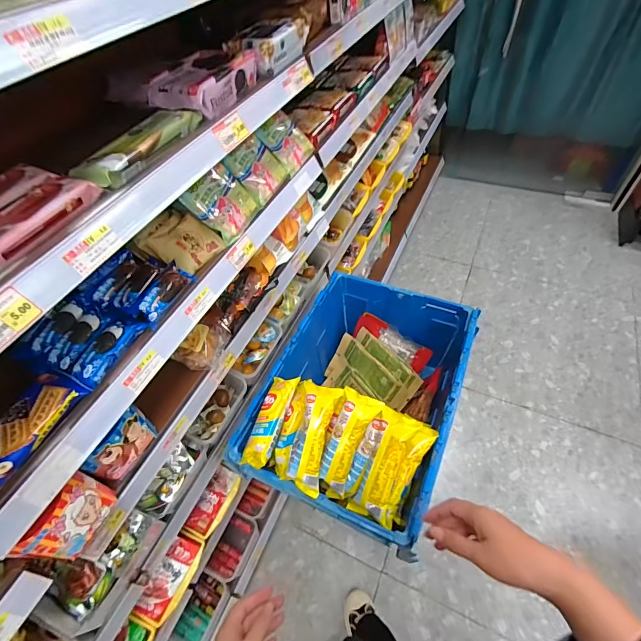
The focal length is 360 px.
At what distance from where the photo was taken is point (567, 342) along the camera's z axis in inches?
68.03

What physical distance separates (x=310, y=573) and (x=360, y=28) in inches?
64.26

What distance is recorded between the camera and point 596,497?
4.289 feet

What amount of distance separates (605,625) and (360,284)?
83.7 centimetres

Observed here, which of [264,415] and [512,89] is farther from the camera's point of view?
[512,89]

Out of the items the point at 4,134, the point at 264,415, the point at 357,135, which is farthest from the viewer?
the point at 357,135

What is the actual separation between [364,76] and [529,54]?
163.4cm

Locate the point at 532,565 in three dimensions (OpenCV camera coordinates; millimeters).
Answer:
(212, 246, 358)

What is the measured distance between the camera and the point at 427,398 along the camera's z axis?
954 millimetres

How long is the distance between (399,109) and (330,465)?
4.479ft

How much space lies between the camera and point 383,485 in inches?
26.21

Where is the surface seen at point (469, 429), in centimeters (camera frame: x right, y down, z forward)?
(61.9, 45.4, 148.3)

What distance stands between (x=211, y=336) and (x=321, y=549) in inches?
38.66

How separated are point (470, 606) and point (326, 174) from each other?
1411mm

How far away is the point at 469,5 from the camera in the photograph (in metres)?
1.86

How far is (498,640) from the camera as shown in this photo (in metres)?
1.08

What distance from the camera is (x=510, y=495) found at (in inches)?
52.42

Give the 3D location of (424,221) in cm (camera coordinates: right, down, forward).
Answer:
(64.8, -61.7, 223.7)

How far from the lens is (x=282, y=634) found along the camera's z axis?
1.12m

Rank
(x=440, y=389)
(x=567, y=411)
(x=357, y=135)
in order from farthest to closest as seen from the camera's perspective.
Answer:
(x=567, y=411)
(x=357, y=135)
(x=440, y=389)

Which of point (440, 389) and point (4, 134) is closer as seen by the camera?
point (4, 134)

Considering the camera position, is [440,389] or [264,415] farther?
[440,389]

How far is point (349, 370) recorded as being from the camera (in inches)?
41.55
